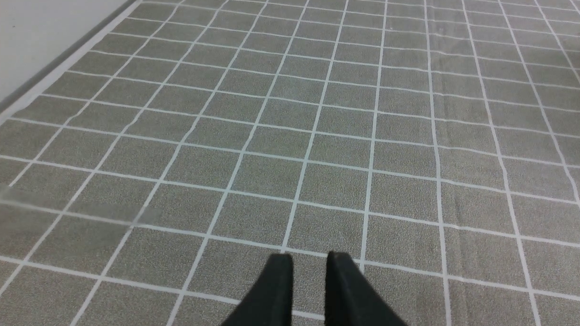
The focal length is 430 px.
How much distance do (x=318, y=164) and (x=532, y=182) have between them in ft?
0.518

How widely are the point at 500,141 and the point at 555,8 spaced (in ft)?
1.084

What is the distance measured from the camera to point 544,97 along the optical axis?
1.329 feet

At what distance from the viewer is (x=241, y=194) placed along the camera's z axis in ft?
0.999

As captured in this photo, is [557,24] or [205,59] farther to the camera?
[557,24]

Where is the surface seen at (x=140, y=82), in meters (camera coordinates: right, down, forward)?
(-0.141, -0.076, 0.411)

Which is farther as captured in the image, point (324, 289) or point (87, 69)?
point (87, 69)

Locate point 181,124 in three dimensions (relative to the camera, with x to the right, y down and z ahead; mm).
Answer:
(-92, -33, 364)

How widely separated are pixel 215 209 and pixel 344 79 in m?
0.203

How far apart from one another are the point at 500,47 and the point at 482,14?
0.089 meters

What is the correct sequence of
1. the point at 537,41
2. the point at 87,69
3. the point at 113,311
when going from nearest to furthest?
the point at 113,311
the point at 87,69
the point at 537,41

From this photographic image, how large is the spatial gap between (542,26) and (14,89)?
582 millimetres

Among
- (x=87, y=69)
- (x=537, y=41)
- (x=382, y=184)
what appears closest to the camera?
(x=382, y=184)

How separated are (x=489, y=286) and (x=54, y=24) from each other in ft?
1.504

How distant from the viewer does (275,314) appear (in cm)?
8.3

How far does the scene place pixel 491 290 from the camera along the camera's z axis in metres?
0.249

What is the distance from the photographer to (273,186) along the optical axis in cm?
31.0

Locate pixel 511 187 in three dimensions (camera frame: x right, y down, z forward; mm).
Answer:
(161, 18, 313)

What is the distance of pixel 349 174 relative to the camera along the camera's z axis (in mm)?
321

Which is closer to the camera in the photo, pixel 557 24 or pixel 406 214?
pixel 406 214

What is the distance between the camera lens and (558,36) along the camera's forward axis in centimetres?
50.2

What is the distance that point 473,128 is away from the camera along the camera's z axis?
1.206ft

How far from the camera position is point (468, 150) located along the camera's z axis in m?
0.345
